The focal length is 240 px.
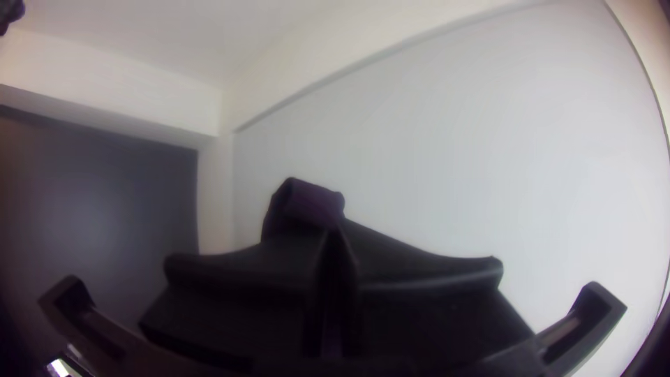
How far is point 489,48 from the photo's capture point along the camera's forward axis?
531 mm

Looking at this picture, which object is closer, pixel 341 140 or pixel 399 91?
pixel 399 91

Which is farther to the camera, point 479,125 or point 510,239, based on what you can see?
point 479,125

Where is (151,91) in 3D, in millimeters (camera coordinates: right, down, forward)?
(-1113, -412, 1087)

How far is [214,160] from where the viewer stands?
1376 millimetres

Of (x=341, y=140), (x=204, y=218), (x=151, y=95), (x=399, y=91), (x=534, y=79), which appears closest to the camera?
(x=534, y=79)

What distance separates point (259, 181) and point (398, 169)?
25.21 inches

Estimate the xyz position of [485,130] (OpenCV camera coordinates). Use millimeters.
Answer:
(385, -75, 528)

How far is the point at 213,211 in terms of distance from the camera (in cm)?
132.0

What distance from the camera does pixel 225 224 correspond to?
1.207 meters

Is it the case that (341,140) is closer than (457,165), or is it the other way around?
(457,165)

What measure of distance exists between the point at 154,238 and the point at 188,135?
76.3cm

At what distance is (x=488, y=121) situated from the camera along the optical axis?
526 millimetres

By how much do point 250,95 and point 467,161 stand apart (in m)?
1.084

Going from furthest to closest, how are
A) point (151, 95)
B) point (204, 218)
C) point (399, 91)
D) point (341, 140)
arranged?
point (204, 218)
point (151, 95)
point (341, 140)
point (399, 91)

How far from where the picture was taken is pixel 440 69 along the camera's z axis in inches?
24.46

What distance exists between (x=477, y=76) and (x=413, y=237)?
481 millimetres

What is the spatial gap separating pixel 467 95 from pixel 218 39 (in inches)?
47.27

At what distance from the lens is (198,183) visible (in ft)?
5.032

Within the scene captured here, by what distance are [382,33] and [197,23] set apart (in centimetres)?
91.1

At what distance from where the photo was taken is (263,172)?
3.381ft

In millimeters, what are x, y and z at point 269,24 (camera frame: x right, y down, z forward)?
(-328, -677, 1025)

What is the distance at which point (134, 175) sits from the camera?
1200 millimetres
